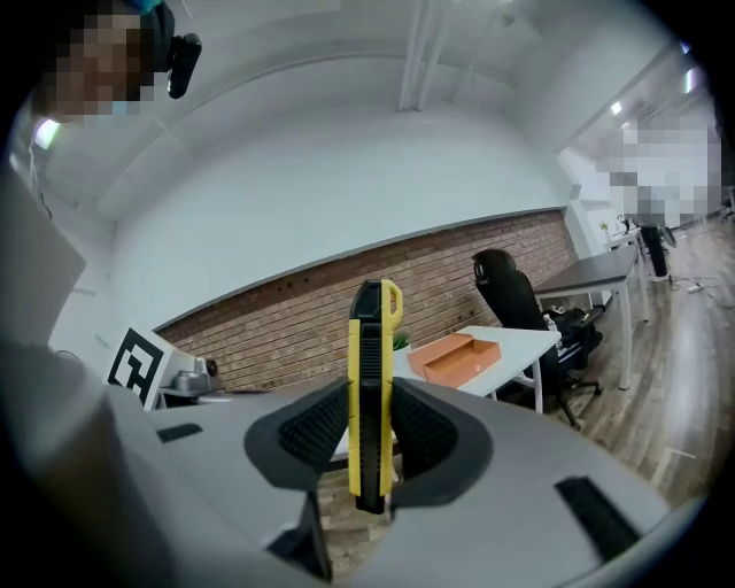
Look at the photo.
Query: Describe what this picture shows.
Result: A gripper holds a yellow and black tool upright in a room with desks, a black office chair, an open orange box and a wall that is part brick and part white.
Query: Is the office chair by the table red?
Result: No, the office chair is black.
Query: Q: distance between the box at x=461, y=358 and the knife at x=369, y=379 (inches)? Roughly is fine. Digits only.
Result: 25
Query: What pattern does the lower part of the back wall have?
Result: It has a pattern of reddish-brown bricks.
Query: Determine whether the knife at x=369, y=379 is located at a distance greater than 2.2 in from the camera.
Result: yes
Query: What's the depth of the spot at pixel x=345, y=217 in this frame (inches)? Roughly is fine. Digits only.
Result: 41
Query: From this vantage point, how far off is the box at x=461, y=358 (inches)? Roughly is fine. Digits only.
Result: 24
